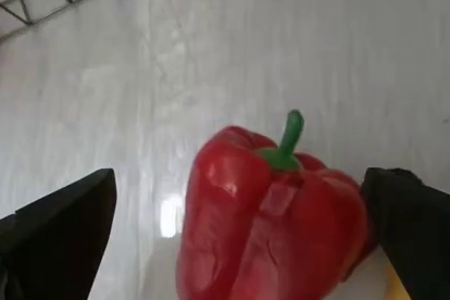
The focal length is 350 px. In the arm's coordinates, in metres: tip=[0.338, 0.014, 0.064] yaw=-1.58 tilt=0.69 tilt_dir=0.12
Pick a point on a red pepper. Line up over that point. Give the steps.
Red pepper: pixel (270, 220)
Where the gripper would land: (240, 190)
Gap right in the image ≈ 0.009 m
Gap up in the image ≈ -0.009 m
Image right, in the arm's axes = (cos(yaw), sin(yaw)) = (cos(-1.58), sin(-1.58)) = (-0.009, -1.000)
Image up, in the arm's axes = (-sin(yaw), cos(yaw)) = (1.000, -0.009)
Move = gap right × image right + gap up × image up = 0.009 × (-0.009, -1.000) + (-0.009) × (1.000, -0.009) = (-0.009, -0.009) m
New position = tip + move = (0.338, 0.014) + (-0.009, -0.009) = (0.329, 0.005) m
Length of the move = √((-0.009)² + (-0.009)²) = 0.013 m
Already lined up (within 0.02 m)? 0.013 < 0.02, so yes
